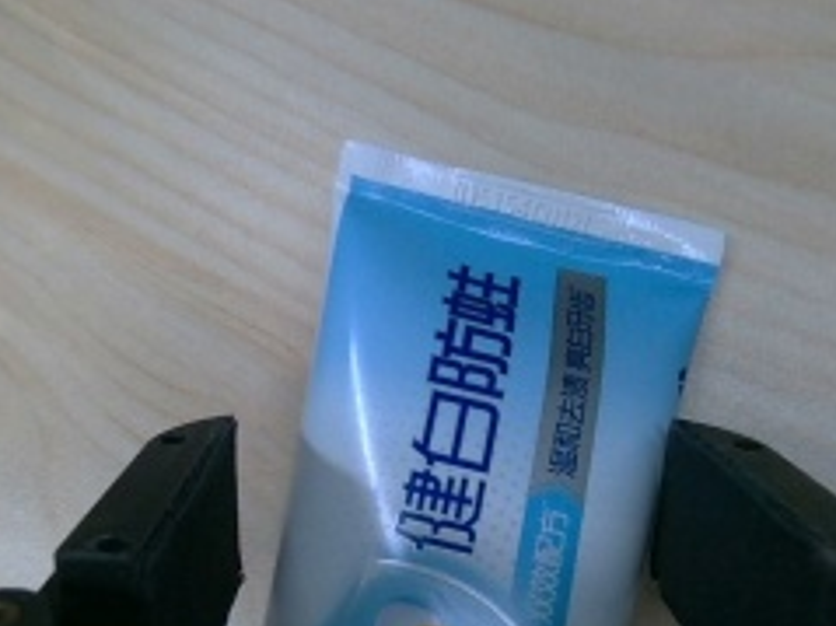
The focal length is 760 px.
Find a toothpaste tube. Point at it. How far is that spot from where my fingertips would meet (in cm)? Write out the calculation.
Where the fingertips would meet: at (433, 456), depth ≈ 11.2 cm
Toothpaste tube: at (515, 302), depth ≈ 10.7 cm
Ahead = object depth − fingertip depth = 10.7 − 11.2 = -0.5 cm
Right of the fingertips ≈ 1.1 cm
Down from the fingertips ≈ -2.2 cm
Straight-line distance = √(ahead² + right² + down²) = √((-0.5)² + 1.1² + (-2.2)²) = 2.5 cm
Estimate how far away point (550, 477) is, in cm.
9.9
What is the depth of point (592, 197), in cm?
12.0
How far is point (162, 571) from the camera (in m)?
0.07
